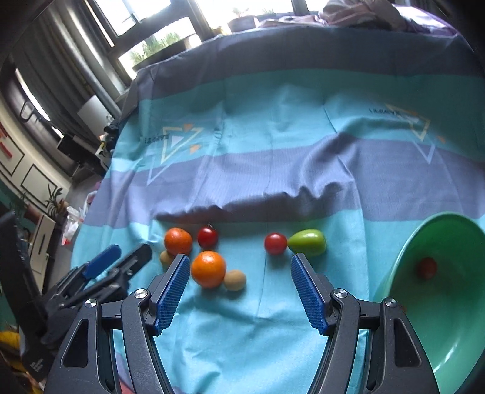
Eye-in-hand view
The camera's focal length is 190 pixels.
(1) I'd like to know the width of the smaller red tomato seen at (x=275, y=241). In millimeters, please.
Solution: 27 mm.
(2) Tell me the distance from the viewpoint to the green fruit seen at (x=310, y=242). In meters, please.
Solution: 0.192 m.
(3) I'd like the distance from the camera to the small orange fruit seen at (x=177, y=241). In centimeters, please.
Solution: 24.3 cm.
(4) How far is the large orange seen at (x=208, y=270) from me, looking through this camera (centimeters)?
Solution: 20.2 cm.
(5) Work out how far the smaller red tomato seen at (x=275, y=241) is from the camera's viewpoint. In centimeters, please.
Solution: 21.5 cm.
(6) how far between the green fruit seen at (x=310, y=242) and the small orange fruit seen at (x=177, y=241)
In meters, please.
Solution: 0.171 m.
